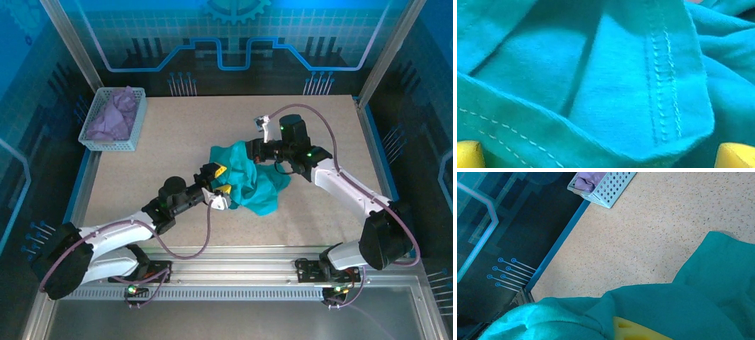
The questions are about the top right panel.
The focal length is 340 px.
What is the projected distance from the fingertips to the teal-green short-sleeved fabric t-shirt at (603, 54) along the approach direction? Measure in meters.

0.027

